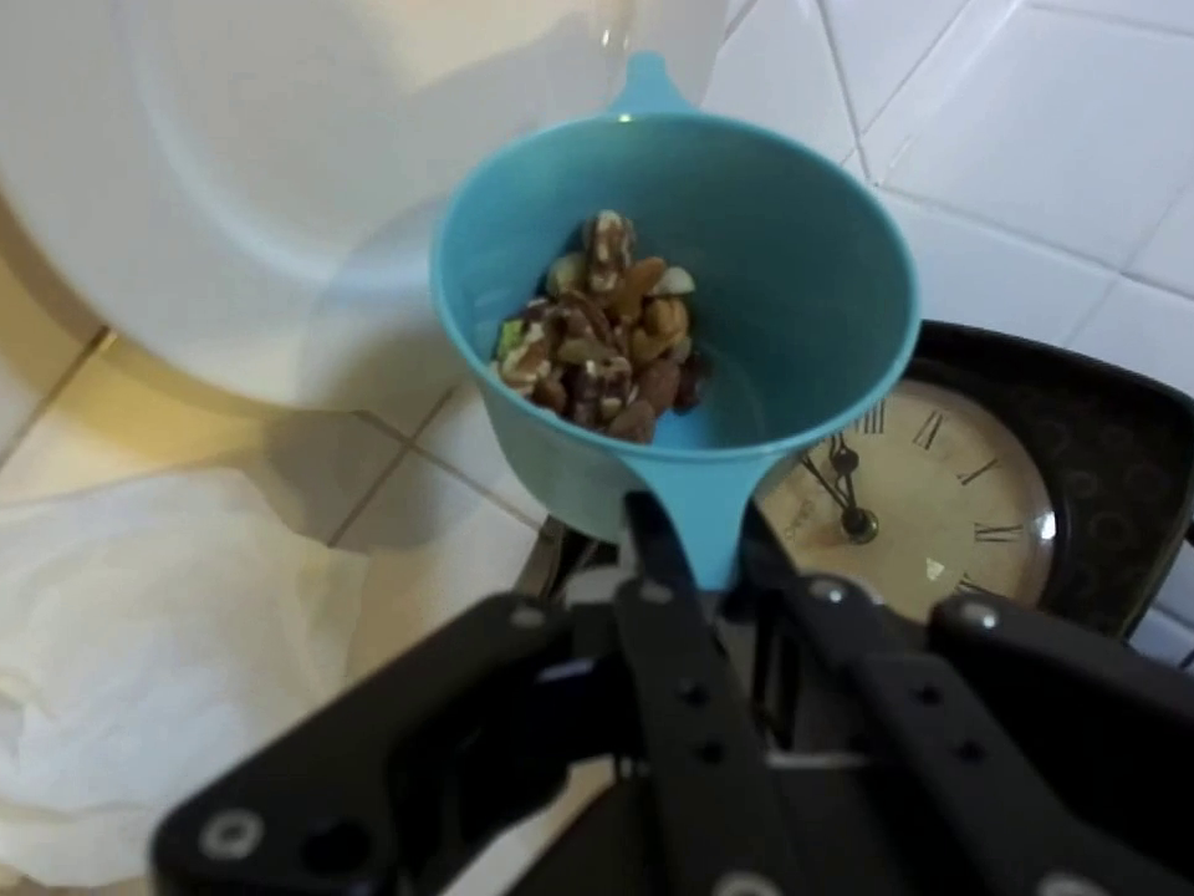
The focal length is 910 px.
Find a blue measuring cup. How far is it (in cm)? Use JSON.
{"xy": [787, 269], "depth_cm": 20.8}
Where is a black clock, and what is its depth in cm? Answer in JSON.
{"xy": [1086, 484], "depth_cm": 30.3}
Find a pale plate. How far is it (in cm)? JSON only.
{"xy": [229, 136], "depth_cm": 22.2}
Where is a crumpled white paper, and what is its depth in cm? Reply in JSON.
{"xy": [54, 672], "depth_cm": 23.8}
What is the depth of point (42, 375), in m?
0.231
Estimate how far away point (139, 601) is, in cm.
25.4
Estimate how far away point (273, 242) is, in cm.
24.0
